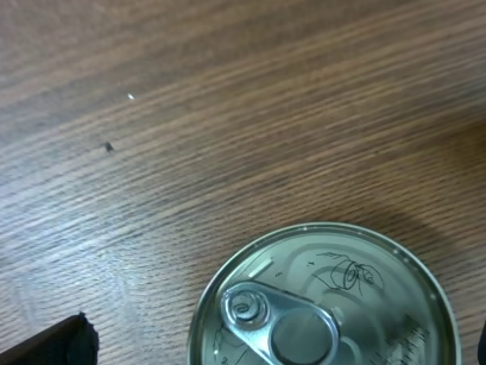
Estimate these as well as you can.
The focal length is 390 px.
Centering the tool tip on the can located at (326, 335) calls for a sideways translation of 1.2 cm to the right.
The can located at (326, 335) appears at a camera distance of 11.0 cm.
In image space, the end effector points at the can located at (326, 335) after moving down.
